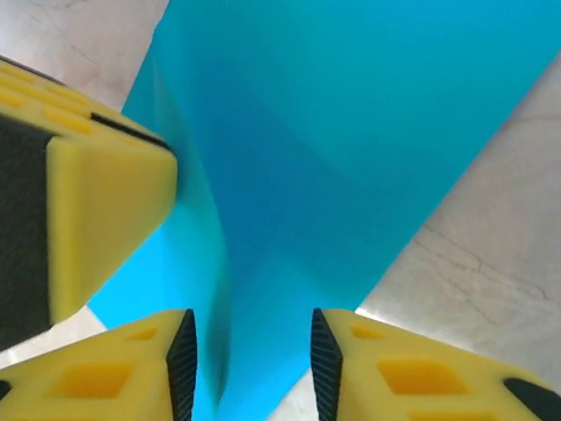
lateral and vertical gripper move to the paper at 379,55: Right: 3 cm, then up: 5 cm
fingertip plane to the paper at 379,55: 4 cm
